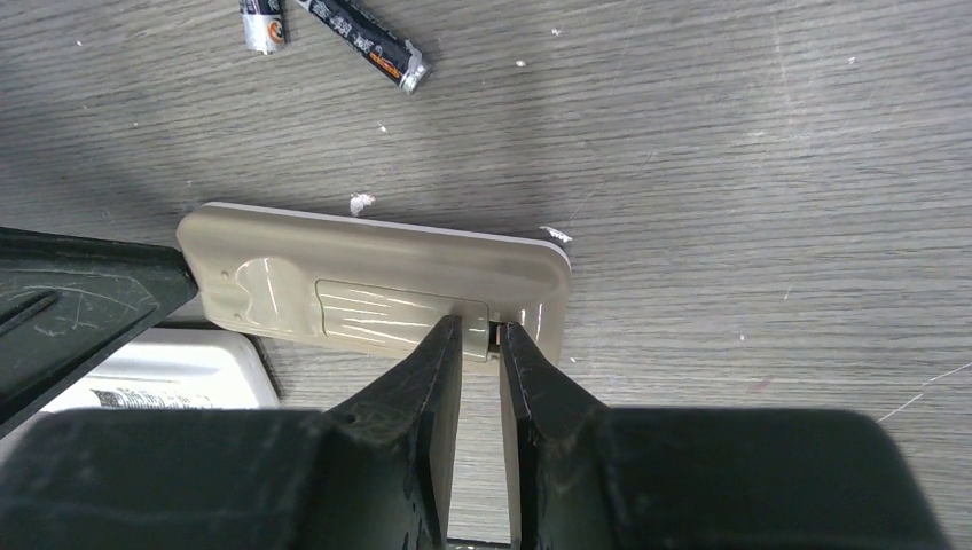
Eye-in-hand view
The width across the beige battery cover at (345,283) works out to 4.4 cm.
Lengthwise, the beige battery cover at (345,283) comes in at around 12.4 cm.
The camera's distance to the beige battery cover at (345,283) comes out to 15.5 cm.
